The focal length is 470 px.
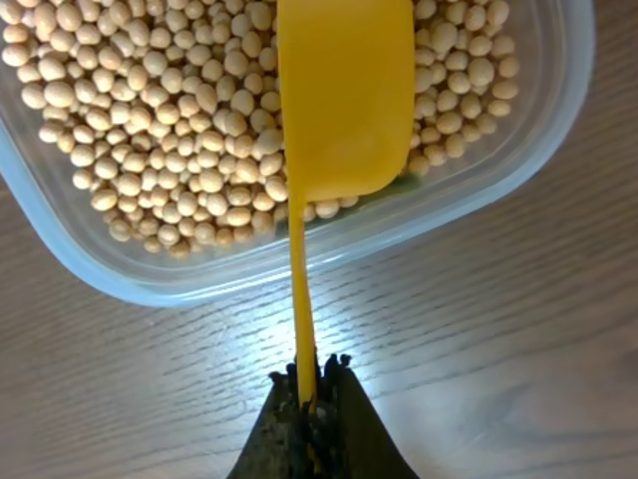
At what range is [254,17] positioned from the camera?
0.131 meters

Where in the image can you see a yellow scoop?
(343, 88)

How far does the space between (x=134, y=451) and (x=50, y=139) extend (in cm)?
18.6

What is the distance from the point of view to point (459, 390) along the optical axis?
23.7 cm

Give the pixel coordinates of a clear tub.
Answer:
[534,159]

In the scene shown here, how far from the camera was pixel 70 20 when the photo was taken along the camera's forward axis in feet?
0.407

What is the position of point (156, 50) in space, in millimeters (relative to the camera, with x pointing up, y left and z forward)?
(55, 47, 134)

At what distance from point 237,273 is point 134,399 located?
13.9 centimetres

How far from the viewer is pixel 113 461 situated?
0.249 m

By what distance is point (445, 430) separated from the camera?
0.804 ft

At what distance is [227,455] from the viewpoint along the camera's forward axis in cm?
24.9

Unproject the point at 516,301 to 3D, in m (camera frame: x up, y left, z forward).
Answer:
(-0.029, -0.093, 0.222)

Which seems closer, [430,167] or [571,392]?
[430,167]

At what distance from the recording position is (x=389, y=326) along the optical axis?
0.740ft

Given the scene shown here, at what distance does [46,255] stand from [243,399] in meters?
0.118

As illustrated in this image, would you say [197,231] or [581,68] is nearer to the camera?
[581,68]

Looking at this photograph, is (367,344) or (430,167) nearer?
(430,167)

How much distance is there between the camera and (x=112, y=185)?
14.1cm

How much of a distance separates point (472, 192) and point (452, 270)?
0.303 feet
